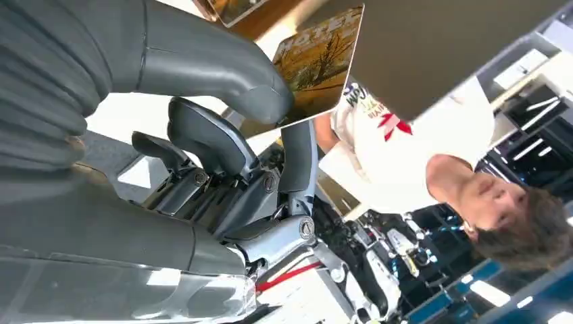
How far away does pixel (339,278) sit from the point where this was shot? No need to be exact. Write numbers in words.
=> One hundred seventy-five centimetres.
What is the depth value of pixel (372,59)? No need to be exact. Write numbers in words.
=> Thirty-four centimetres.
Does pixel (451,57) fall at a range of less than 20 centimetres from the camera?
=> No.
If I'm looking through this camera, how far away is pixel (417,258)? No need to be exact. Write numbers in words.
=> Three hundred ninety-five centimetres.
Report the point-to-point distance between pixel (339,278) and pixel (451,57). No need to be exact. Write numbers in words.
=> One hundred sixty-seven centimetres.
